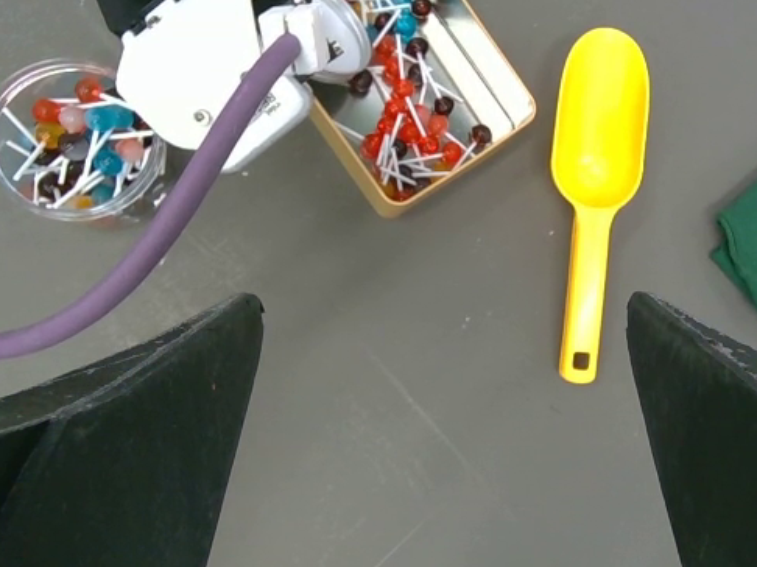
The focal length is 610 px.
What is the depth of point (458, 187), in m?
0.41
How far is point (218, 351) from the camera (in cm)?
12.1
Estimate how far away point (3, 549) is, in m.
0.06
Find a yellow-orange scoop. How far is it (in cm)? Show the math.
Location: (600, 136)
Endpoints: (573, 380), (612, 30)
Size in pixels = √((612 - 573)² + (380 - 30)²) = 352 px
Physical size ≈ 22.8 cm
Distance from the camera = focal length · physical size / size in pixels = 610 · 22.8 / 352 = 39.5 cm
